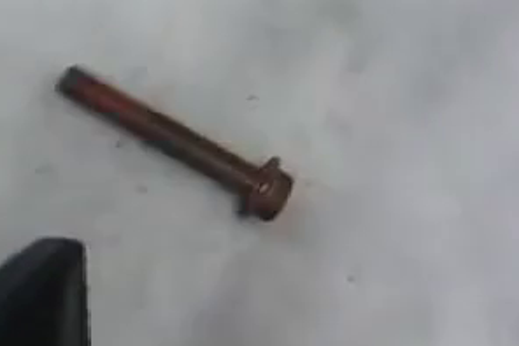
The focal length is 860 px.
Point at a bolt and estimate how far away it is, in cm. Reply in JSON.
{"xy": [177, 141], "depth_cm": 25.2}
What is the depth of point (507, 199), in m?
0.301
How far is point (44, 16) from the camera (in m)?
0.253
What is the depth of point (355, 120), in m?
0.286
